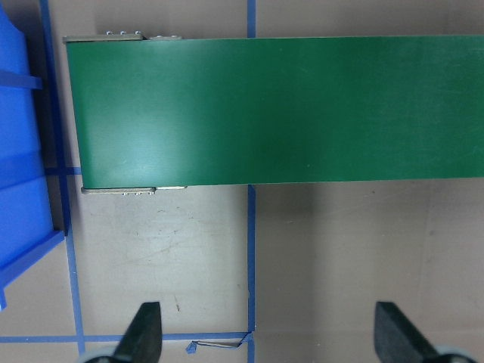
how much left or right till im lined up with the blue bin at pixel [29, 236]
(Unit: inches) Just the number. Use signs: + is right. -10.2
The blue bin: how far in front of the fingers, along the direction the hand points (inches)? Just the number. 9.2
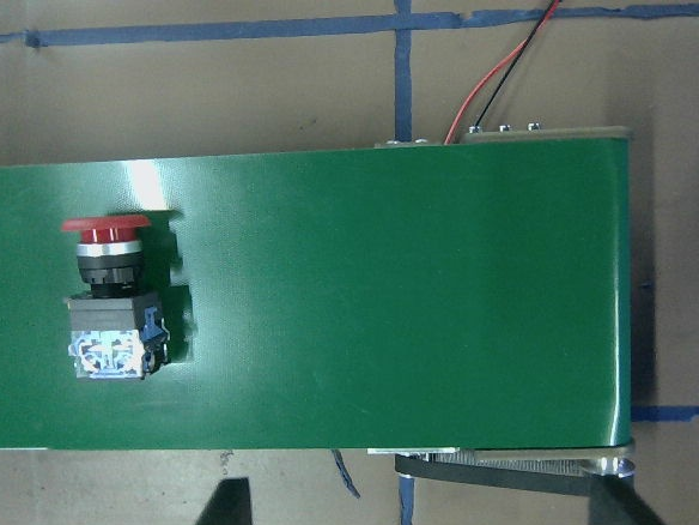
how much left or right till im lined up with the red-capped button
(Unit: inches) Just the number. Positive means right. -5.7
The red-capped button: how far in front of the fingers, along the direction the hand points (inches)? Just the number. 4.7
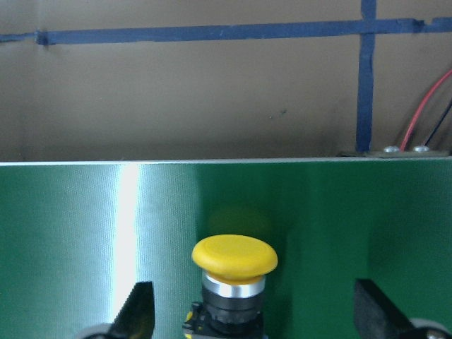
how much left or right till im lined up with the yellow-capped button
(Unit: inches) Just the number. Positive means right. -0.3
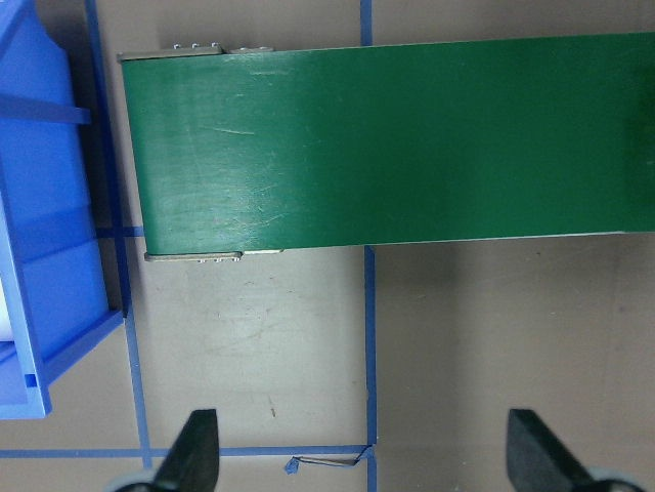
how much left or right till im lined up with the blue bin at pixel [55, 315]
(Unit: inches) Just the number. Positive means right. -9.2
